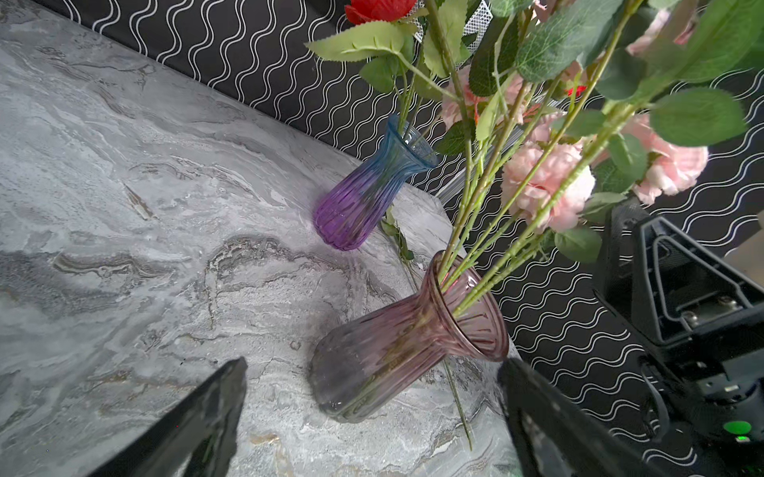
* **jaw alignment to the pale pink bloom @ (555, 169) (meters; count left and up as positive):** -0.138, +0.031
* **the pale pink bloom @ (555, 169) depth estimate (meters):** 0.205
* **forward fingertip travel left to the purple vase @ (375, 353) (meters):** 0.122
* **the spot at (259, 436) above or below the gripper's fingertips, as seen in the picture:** below
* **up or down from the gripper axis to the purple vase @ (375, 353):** down
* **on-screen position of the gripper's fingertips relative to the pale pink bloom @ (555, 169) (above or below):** below
